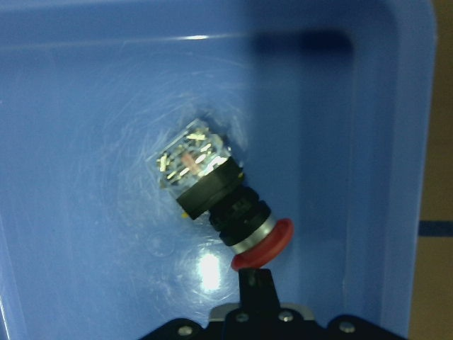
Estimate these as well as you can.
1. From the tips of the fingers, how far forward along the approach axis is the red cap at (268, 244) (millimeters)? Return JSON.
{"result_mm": 8}
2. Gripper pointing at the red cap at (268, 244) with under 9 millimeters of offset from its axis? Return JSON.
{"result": false}
